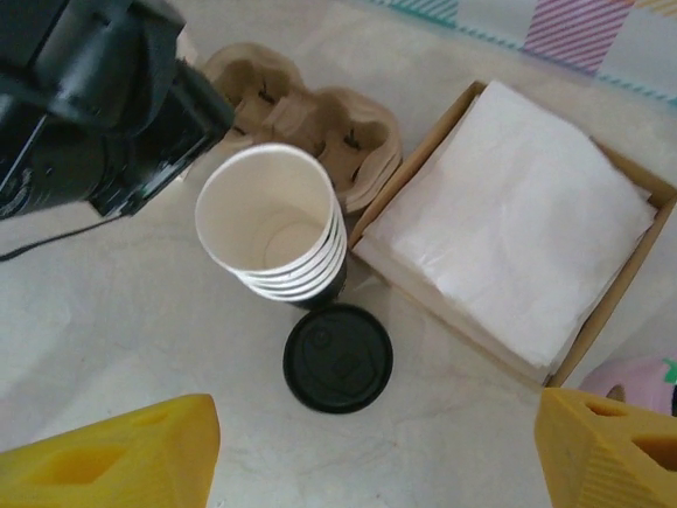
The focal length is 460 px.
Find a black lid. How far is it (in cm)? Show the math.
Position in the image: (339, 356)
Edge pixels: (337, 303), (337, 413)
Size in pixels = 413 - 303 = 110 px
True size ≈ 8.5 cm
Depth = focal length × true size / size in pixels = 460 × 8.5 / 110 = 35.5 cm
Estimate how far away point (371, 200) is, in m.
0.41
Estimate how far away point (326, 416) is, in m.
0.41
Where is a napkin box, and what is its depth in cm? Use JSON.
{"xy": [514, 231], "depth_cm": 39.9}
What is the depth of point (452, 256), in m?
0.39
